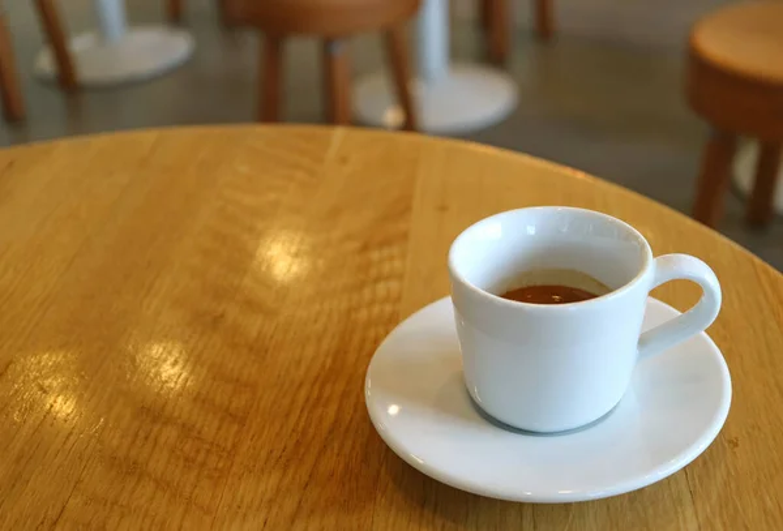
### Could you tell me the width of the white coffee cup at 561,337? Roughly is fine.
roughly 9 centimeters

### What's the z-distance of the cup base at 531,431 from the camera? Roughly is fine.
roughly 44 centimeters

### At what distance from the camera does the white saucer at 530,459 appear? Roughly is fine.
roughly 43 centimeters

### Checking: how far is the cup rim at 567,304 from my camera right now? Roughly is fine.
roughly 42 centimeters

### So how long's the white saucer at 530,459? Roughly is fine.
roughly 12 centimeters

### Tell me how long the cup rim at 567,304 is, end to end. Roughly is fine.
roughly 6 centimeters

